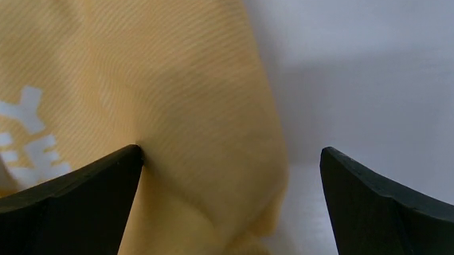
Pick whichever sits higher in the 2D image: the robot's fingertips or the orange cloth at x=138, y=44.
the orange cloth at x=138, y=44
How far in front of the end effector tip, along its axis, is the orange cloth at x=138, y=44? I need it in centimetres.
3.2 centimeters
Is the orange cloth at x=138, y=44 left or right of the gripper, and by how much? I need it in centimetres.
3.8 centimeters left
